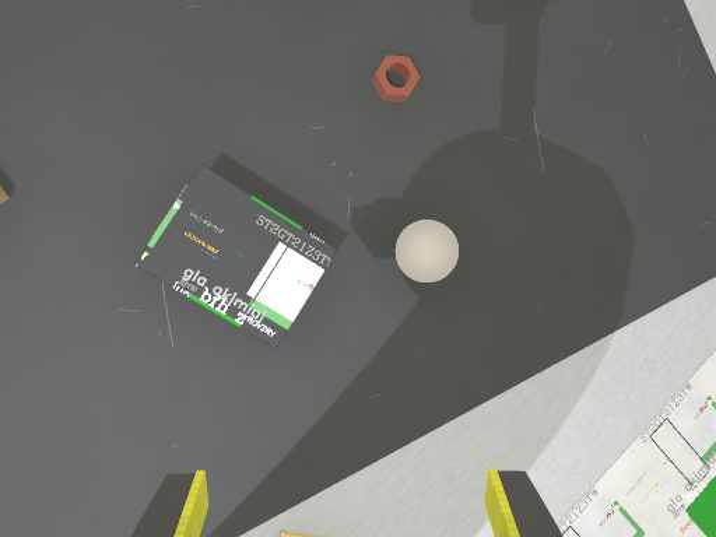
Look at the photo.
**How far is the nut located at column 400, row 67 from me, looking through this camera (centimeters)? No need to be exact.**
39 centimeters

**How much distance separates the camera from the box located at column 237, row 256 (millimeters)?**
340 millimeters

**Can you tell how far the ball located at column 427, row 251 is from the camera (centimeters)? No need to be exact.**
36 centimeters

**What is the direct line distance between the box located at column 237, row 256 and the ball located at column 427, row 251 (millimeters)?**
112 millimeters

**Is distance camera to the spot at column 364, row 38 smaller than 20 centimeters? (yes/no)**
no

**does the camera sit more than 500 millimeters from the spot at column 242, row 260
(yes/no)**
no

